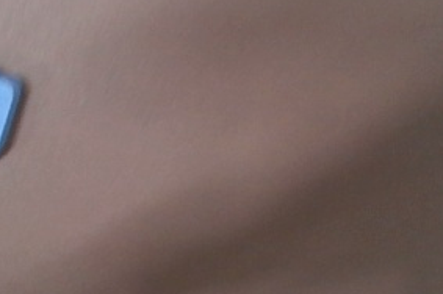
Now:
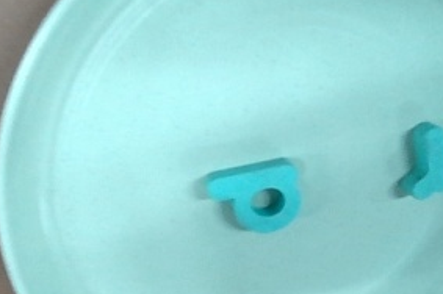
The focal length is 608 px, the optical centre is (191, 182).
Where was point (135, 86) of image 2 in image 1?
out of view
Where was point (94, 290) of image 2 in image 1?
out of view
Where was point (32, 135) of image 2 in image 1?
out of view
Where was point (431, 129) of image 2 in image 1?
out of view
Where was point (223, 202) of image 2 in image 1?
out of view
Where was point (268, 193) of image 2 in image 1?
out of view
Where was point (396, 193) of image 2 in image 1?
out of view
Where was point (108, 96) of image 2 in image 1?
out of view
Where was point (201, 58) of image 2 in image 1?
out of view
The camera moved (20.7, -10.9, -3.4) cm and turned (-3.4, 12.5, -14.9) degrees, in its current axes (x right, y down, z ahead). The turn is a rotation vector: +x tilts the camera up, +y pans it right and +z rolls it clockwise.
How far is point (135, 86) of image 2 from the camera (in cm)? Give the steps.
Match in image 1: out of view, so can't triangulate
Depth by eye ≈ 19.7 cm
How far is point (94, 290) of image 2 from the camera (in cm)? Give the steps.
Match in image 1: out of view, so can't triangulate
Depth by eye ≈ 21.9 cm
